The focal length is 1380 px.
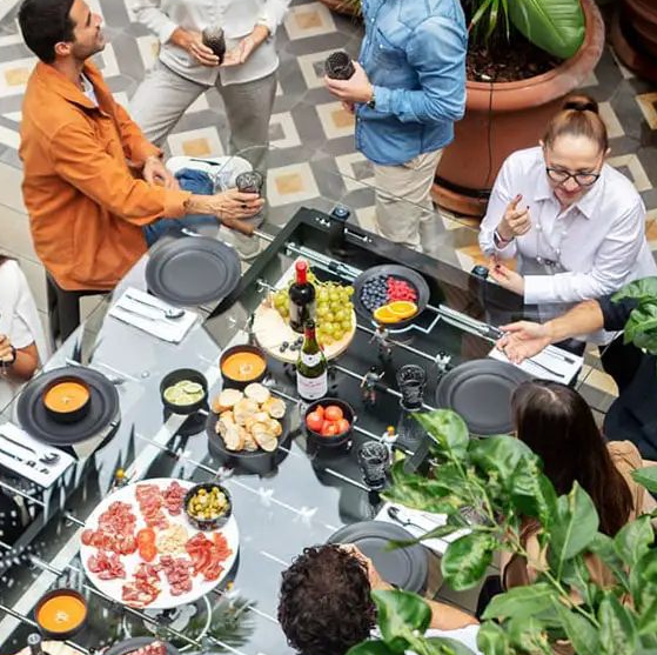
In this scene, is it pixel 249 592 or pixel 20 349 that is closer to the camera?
pixel 249 592

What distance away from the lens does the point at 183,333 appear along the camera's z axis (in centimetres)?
355

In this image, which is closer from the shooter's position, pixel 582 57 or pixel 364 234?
pixel 364 234

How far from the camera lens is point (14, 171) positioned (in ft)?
17.8

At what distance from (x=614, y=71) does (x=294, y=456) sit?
3.18 m

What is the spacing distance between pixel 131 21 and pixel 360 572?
3903mm

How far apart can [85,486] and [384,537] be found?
28.7 inches

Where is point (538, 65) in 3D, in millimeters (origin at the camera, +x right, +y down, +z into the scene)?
(786, -980, 5178)

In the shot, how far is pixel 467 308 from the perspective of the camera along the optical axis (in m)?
3.61

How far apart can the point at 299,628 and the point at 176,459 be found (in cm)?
88

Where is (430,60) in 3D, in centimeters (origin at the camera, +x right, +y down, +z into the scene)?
(30, -79, 406)

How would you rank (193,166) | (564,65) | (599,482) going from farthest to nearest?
(564,65), (193,166), (599,482)

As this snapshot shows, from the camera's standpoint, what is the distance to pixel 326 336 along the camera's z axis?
3481mm

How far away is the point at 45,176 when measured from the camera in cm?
399

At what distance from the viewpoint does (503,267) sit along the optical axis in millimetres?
3804

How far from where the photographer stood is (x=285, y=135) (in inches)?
220

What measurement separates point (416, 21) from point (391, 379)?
3.82 ft

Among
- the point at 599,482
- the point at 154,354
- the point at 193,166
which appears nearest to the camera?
the point at 599,482

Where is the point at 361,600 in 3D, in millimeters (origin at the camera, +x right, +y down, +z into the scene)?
(60, 502, 2567)

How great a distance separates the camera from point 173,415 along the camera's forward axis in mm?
3407

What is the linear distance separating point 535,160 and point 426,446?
990 millimetres

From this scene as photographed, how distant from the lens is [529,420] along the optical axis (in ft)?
9.65

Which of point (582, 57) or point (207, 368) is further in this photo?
point (582, 57)
